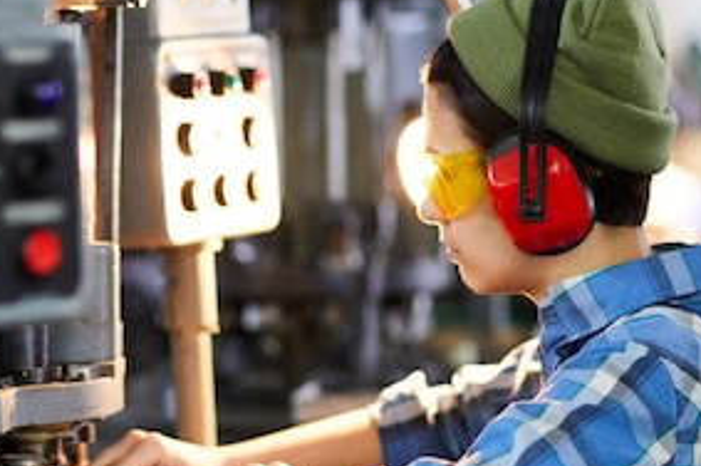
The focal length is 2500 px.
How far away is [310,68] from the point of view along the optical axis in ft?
12.1

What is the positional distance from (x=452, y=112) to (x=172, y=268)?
0.52m

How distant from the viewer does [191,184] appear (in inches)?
93.5

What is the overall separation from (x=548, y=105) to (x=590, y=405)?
0.27 meters

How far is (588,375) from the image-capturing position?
206 centimetres

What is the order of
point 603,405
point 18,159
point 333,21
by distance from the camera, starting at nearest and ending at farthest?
1. point 18,159
2. point 603,405
3. point 333,21

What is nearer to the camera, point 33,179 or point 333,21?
point 33,179

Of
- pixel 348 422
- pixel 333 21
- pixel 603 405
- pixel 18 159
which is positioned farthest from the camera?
pixel 333 21

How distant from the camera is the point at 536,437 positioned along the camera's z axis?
201 cm

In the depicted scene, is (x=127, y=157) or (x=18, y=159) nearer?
(x=18, y=159)

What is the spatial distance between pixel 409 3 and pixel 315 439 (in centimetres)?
148

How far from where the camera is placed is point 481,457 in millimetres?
2016

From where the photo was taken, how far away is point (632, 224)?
224 cm

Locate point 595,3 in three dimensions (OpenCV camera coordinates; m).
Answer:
(0.21, -0.20, 2.14)

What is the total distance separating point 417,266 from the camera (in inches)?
144

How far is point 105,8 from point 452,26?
0.34 metres

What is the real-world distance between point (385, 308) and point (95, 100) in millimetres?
1415

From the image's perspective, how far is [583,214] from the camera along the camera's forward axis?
2.16 m

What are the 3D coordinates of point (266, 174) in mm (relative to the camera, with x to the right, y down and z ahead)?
(-83, -57, 2450)

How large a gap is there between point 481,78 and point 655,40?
0.51 feet

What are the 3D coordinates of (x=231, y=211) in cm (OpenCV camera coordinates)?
(-12, -2, 242)

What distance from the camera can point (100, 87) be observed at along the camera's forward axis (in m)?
2.34
